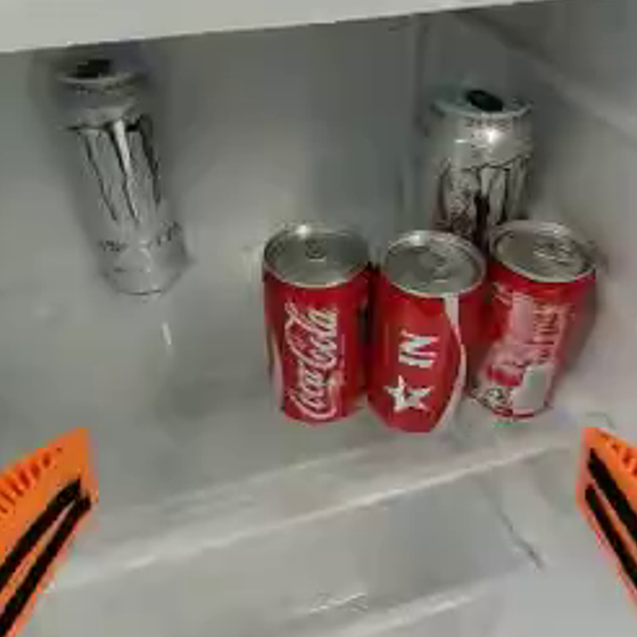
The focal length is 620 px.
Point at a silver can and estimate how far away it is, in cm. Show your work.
Pixel: (135, 231)
Edge pixels: (78, 184), (159, 166)
Apparent size = √((159 - 78)² + (184 - 166)²) = 83 px
Actual size ≈ 5.3 cm
Depth = focal length × actual size / apparent size = 620 × 5.3 / 83 = 39.6 cm
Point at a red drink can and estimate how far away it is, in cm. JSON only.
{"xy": [545, 270], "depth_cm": 30.7}
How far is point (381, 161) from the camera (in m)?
0.51
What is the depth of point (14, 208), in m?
0.45
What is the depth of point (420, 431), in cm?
34.8
